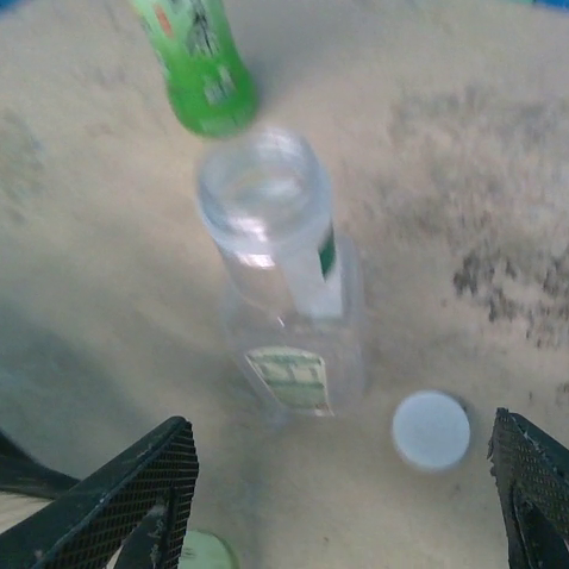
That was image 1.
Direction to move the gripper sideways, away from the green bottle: right.
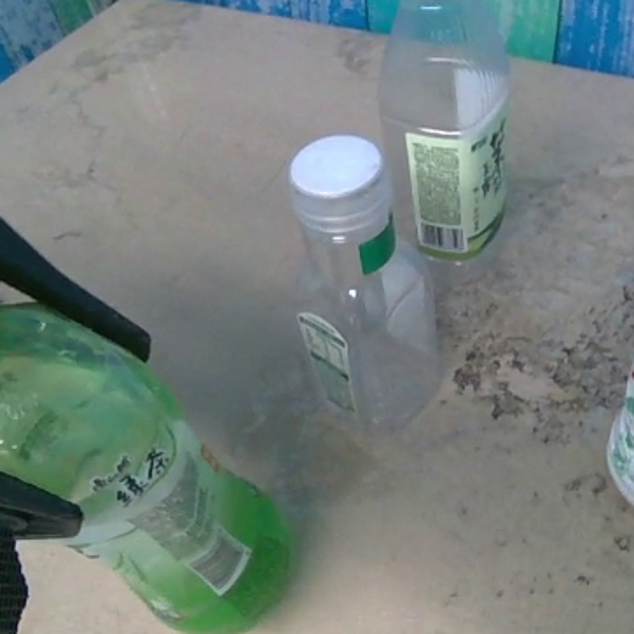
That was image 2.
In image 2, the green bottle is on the left.
